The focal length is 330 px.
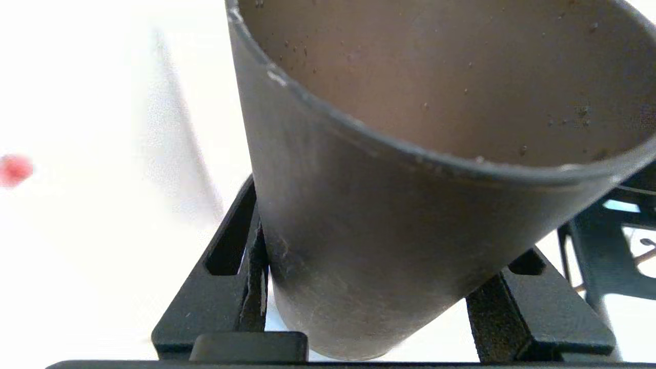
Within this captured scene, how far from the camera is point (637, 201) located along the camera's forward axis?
0.337 m

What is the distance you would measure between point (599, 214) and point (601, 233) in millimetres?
23

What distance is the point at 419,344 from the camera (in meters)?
0.194

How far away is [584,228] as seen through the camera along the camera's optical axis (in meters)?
0.323

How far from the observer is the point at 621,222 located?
326 mm

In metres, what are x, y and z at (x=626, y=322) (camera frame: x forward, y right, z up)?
(0.260, 0.236, -0.107)

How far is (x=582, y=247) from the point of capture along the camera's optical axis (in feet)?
1.019

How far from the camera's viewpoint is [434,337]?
0.197m

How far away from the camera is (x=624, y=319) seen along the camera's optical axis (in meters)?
0.262

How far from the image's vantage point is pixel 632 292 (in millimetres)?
279

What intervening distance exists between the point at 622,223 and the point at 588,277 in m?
0.082

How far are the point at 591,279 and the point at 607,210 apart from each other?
0.091 meters

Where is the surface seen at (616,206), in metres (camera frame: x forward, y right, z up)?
(0.338, 0.296, -0.020)
